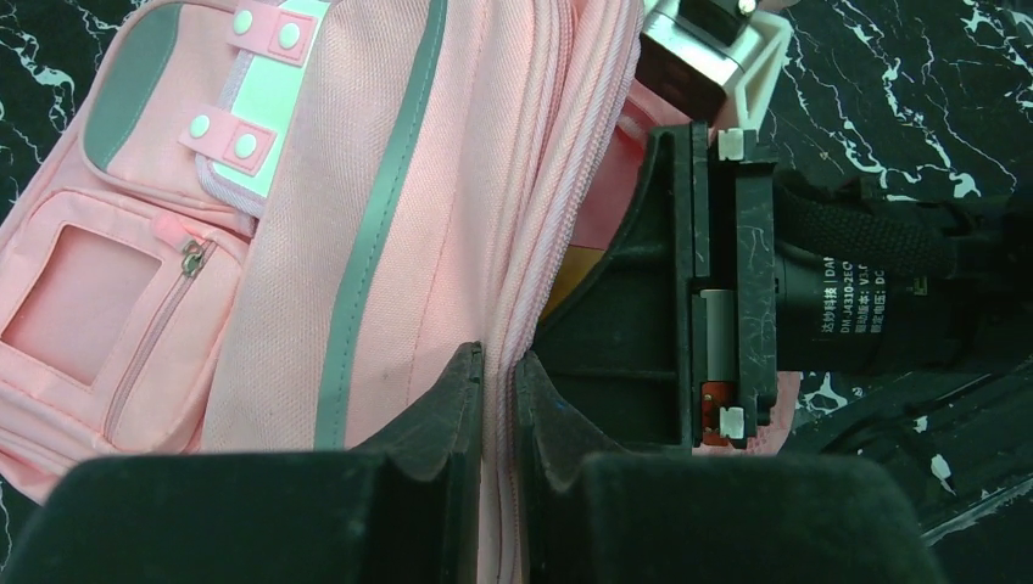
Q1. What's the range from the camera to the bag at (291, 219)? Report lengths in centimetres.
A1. Roughly 17.0 centimetres from the viewpoint.

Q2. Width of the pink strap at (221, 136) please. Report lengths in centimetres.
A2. 2.6 centimetres

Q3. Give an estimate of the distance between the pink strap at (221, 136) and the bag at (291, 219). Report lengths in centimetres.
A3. It's about 14.8 centimetres.

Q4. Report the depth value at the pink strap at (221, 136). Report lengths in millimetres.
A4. Its depth is about 277 millimetres.

